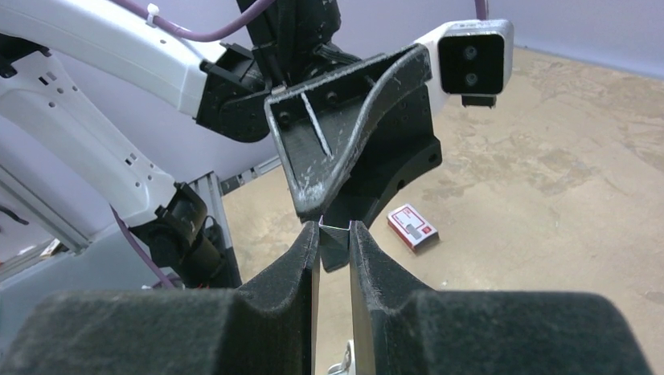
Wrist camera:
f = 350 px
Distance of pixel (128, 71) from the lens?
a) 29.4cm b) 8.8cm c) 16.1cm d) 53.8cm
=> a
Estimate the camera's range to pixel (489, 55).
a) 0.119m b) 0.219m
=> b
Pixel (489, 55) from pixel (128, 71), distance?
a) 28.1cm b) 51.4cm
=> a
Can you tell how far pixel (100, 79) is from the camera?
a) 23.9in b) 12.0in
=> a
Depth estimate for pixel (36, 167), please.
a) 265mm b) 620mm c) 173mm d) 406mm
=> b
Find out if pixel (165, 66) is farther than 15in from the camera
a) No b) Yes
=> a
